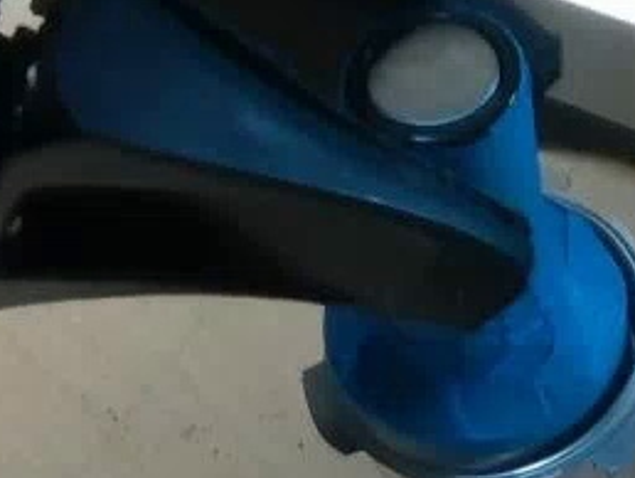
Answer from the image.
Which has the larger depth value, pixel <203, 333> or pixel <6, 149>?
Answer: pixel <203, 333>
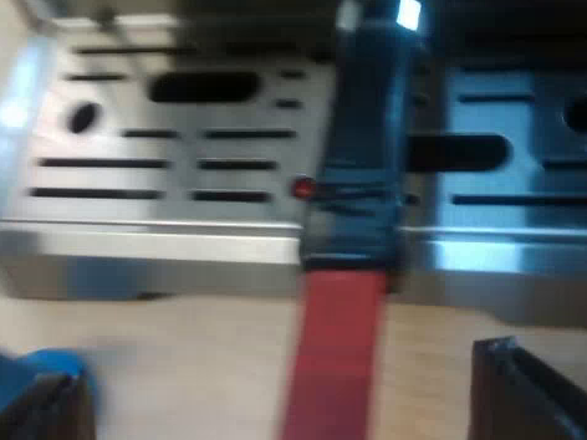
Which has the larger depth value, pixel <363, 132> or pixel <29, 429>?
Answer: pixel <363, 132>
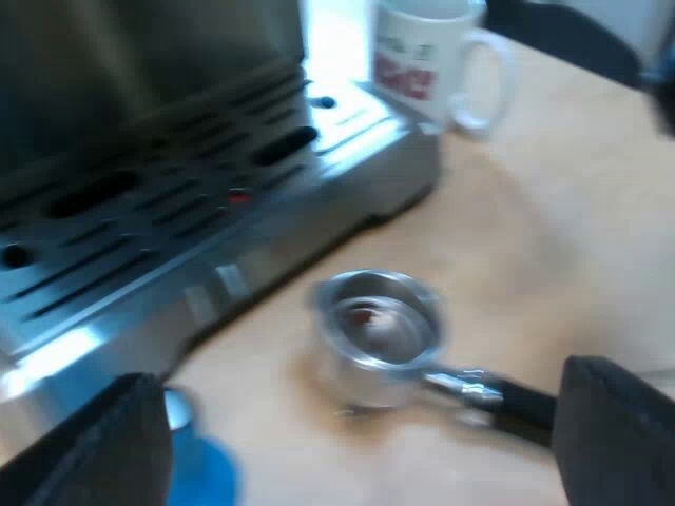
Which has the larger depth value, pixel <477, 150> or pixel <220, 331>?
Answer: pixel <477, 150>
